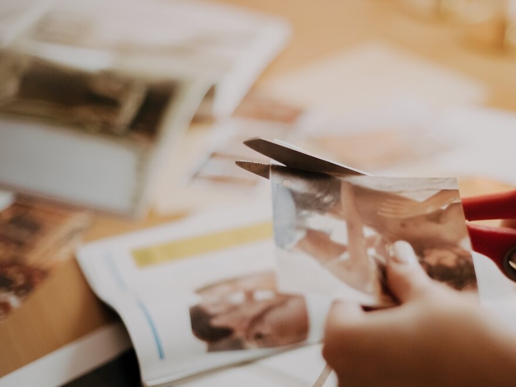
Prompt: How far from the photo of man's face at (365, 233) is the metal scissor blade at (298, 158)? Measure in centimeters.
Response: 5.4 cm.

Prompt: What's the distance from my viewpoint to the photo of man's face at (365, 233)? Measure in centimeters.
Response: 51.3 cm.

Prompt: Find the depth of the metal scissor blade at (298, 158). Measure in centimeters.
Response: 51.3 cm.

